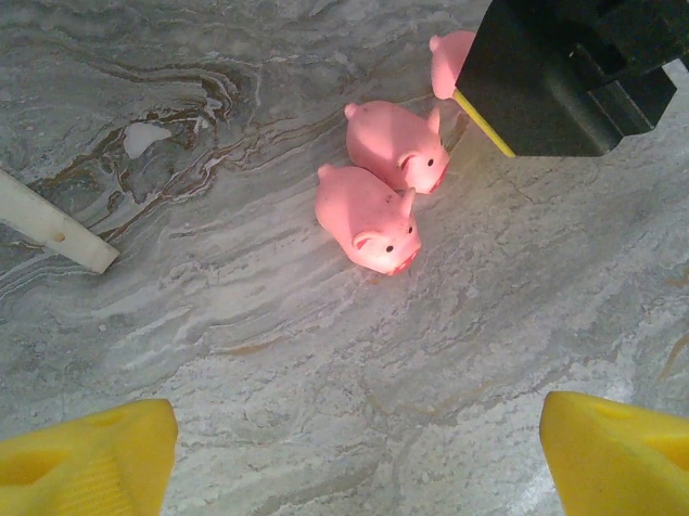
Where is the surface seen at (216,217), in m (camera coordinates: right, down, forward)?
(-0.056, -0.018, 0.187)

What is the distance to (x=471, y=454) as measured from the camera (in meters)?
0.16

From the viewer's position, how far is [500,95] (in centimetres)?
14.4

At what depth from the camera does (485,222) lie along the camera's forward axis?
7.37 inches

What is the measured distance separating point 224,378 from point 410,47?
18.5 cm

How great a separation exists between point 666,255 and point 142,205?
23.2 centimetres

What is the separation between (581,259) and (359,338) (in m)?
0.10

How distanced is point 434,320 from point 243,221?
9.2 cm

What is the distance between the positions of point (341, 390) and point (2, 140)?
194 mm

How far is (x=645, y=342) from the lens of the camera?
0.558 feet

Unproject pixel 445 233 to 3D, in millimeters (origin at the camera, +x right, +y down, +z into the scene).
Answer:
(44, -11, 185)

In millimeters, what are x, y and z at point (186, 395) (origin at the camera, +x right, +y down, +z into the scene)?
(-60, 52, 162)

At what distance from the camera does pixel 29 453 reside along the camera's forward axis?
2.80 inches

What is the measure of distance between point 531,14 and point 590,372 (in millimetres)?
132

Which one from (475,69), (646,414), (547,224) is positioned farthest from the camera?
(547,224)

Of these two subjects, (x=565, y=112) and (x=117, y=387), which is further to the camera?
(x=117, y=387)

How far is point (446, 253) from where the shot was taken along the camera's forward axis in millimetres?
182

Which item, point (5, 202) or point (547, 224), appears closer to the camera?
point (5, 202)

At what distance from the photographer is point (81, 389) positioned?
0.532 ft

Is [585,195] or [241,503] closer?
[241,503]

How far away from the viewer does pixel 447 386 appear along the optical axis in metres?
0.16

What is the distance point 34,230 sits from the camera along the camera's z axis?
135 mm

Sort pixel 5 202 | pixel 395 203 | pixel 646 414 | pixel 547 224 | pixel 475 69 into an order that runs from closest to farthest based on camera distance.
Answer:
pixel 646 414 < pixel 5 202 < pixel 475 69 < pixel 395 203 < pixel 547 224
